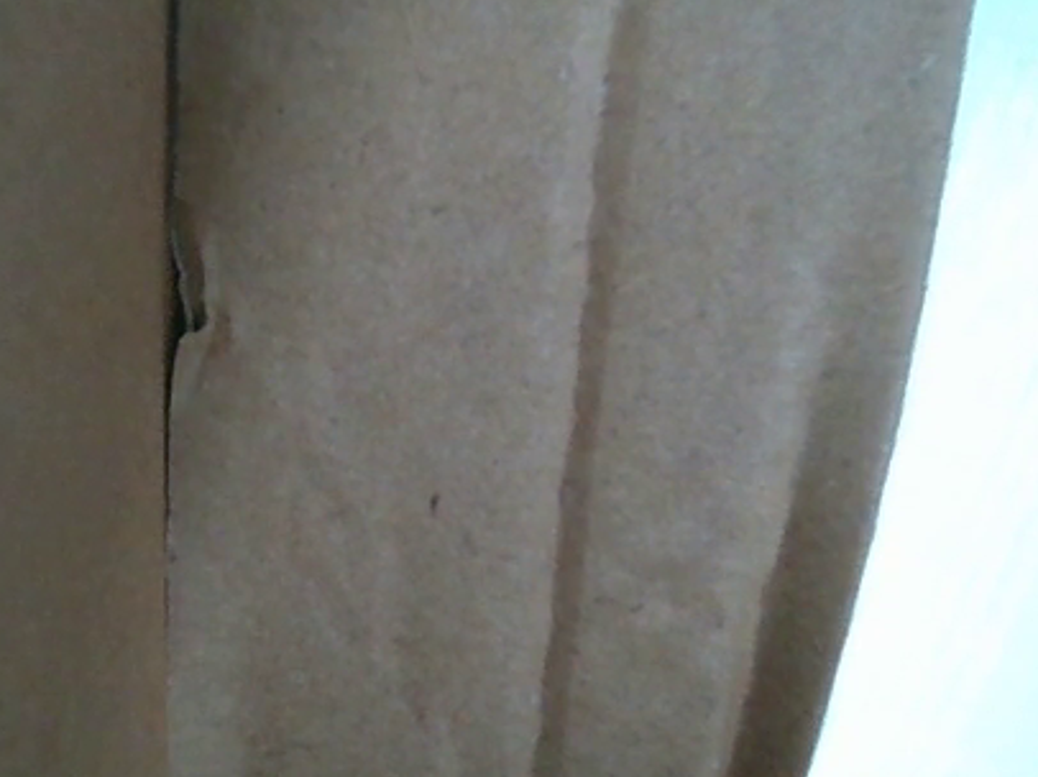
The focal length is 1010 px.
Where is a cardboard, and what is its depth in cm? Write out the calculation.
Location: (566, 123)
Edge pixels: (172, 433), (885, 448)
Span in pixels = √((885 − 172)² + (448 − 433)²) = 713 px
Actual span ≈ 4.4 cm
Depth = focal length × actual span ÷ span in pixels = 1010 × 4.4 ÷ 713 = 6.2 cm
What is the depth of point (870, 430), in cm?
6.3
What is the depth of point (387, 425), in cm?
6.1
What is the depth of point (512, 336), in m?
0.060
